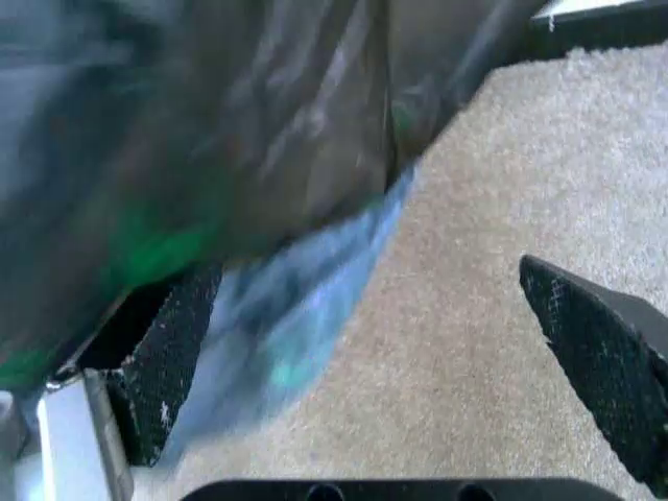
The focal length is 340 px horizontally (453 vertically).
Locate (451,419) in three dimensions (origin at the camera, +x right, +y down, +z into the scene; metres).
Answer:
(0.127, 0.133, 0.355)

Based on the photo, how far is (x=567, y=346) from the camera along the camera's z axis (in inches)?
3.67

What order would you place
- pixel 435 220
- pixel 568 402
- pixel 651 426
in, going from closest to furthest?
pixel 651 426, pixel 568 402, pixel 435 220

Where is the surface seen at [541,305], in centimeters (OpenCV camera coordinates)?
(6.6, 1.3, 10.5)

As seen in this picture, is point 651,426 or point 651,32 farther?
point 651,32

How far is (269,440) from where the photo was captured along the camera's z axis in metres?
0.38

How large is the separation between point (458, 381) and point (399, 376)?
0.209 feet

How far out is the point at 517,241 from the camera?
16.04 inches

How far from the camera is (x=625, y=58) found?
45.9 centimetres

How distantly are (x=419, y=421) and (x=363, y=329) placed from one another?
97 mm

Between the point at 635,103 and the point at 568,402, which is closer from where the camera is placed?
the point at 568,402

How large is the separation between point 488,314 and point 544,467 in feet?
0.40

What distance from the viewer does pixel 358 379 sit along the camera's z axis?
0.39 metres

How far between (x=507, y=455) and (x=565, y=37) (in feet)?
1.38

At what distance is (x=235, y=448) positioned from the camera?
1.268ft

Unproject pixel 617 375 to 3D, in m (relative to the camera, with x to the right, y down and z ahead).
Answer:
(0.066, 0.022, 0.077)

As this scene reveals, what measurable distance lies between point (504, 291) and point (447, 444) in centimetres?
14.7

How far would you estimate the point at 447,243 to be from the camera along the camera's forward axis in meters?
0.42

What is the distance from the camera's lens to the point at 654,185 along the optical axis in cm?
39.9

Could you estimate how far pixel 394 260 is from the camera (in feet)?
1.41

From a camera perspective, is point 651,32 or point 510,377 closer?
point 510,377

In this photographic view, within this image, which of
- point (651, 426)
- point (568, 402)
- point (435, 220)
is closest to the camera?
point (651, 426)

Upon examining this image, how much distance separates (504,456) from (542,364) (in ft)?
0.28
